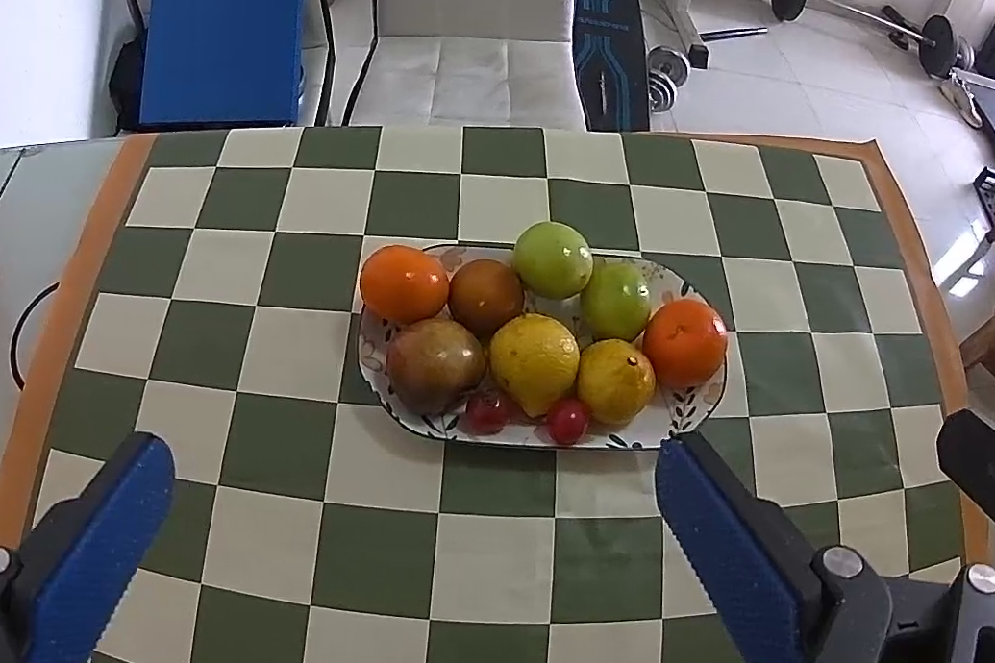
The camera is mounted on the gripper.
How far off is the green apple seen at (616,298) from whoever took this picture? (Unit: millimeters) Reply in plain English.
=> The camera sees the green apple seen at (616,298) at a depth of 396mm.
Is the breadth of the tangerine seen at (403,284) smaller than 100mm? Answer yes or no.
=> yes
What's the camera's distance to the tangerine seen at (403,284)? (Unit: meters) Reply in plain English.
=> The z-distance from the camera to the tangerine seen at (403,284) is 0.393m.
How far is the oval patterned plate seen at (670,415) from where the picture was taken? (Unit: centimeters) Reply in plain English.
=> The z-distance from the camera to the oval patterned plate seen at (670,415) is 38.5cm.
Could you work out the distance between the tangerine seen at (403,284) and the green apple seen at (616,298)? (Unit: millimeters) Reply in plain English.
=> The direct distance between the tangerine seen at (403,284) and the green apple seen at (616,298) works out to 150mm.
